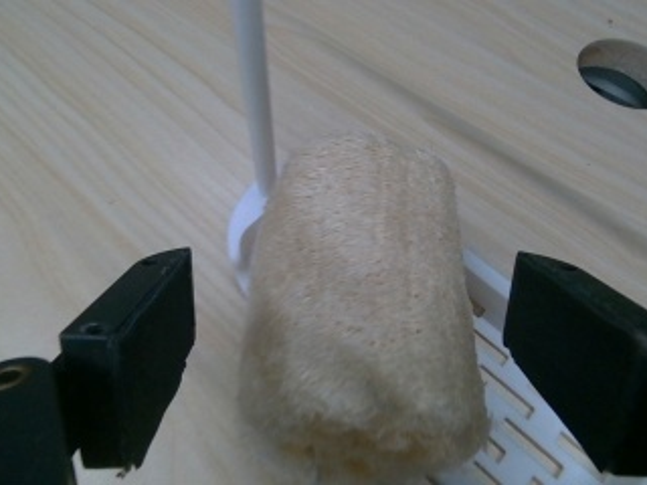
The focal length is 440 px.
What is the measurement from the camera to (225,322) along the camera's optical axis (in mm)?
161

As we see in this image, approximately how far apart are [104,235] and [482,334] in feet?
0.496

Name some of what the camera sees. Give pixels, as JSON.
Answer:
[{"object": "beige rolled sponge cylinder", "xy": [364, 304]}]

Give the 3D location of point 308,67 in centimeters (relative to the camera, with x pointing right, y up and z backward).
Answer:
(-0.8, 8.8, -22.2)

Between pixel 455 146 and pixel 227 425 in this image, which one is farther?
pixel 455 146

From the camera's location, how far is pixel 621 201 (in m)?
0.193

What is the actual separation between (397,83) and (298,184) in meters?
0.124

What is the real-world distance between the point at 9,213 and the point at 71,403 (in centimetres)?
15.2

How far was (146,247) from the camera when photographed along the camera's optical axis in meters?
0.173

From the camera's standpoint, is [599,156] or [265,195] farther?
[599,156]

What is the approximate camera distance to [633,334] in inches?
2.60

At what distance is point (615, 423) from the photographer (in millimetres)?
68

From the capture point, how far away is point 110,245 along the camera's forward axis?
0.566 ft

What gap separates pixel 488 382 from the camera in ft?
0.503

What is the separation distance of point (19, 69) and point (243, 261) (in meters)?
0.164

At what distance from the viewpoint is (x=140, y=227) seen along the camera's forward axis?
0.177 metres

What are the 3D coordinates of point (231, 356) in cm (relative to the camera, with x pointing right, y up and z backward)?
(-3.3, -4.1, -15.5)

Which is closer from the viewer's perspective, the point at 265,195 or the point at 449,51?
the point at 265,195
